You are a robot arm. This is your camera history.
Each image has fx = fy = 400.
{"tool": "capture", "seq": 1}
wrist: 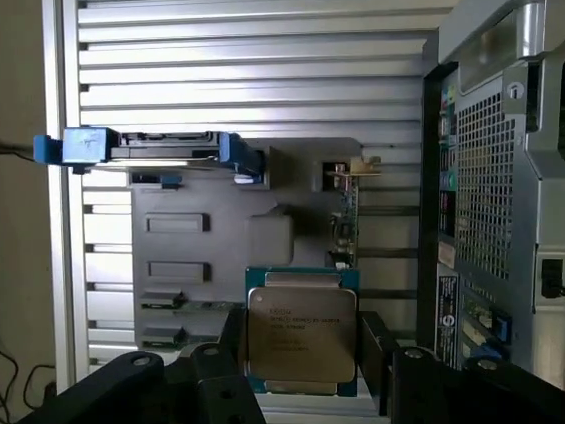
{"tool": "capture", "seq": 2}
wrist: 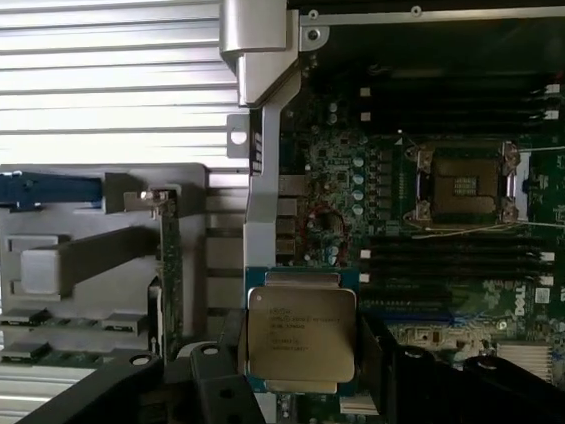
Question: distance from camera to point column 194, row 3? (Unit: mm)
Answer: 366 millimetres

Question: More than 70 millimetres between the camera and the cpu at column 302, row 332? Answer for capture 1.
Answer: yep

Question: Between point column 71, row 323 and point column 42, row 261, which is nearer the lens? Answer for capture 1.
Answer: point column 71, row 323

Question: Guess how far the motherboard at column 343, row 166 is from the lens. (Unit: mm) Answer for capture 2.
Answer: 350 millimetres

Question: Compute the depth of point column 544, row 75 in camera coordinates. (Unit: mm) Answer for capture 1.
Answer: 205 millimetres

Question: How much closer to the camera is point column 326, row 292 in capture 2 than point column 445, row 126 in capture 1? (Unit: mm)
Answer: 191 millimetres

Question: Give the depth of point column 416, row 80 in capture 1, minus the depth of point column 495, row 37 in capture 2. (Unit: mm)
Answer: 127 millimetres

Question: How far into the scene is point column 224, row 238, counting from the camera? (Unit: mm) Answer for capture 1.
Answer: 372 millimetres

